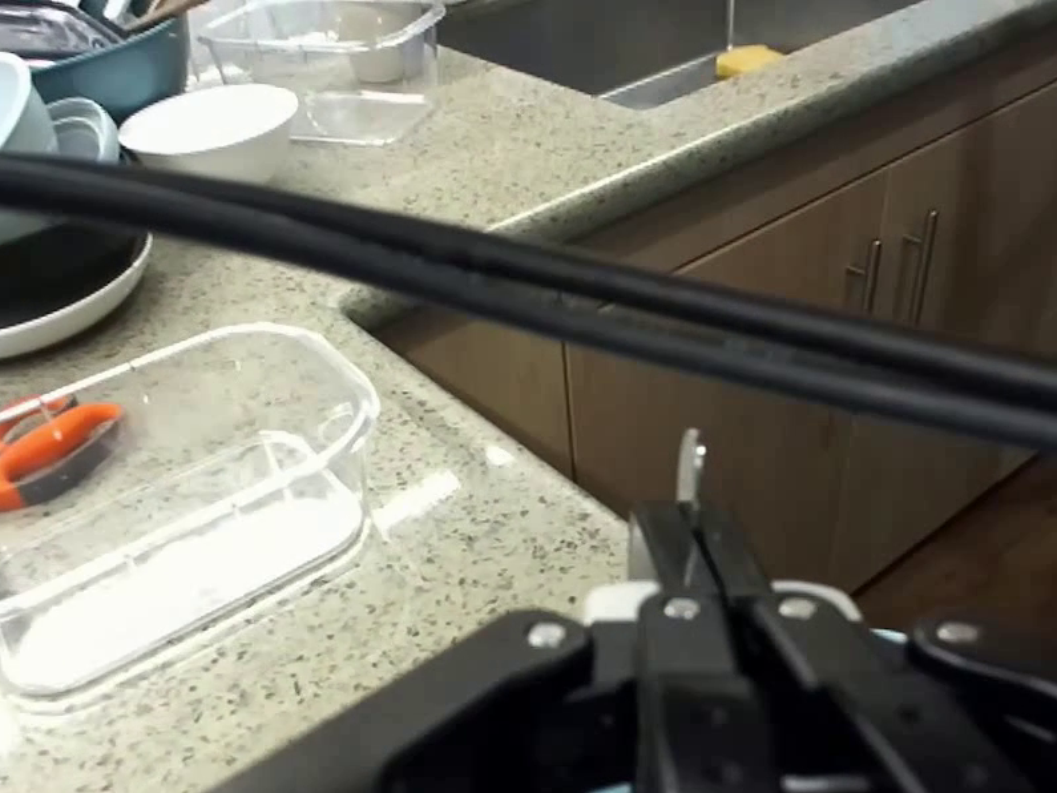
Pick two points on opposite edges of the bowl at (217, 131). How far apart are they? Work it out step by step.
Physical size ≈ 11.8 cm
Edges: (132, 118), (289, 137)
Size in the image = √((289 − 132)² + (137 − 118)²) = 158 px
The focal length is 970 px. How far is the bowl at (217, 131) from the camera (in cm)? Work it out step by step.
Distance = focal length × physical size / size in the image = 970 × 11.8 / 158 = 72.4 cm
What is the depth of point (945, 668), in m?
0.115
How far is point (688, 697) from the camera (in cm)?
10.1
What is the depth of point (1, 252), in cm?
52.2
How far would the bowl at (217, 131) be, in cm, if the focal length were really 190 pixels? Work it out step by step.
Distance = focal length × physical size / size in the image = 190 × 11.8 / 158 = 14.2 cm
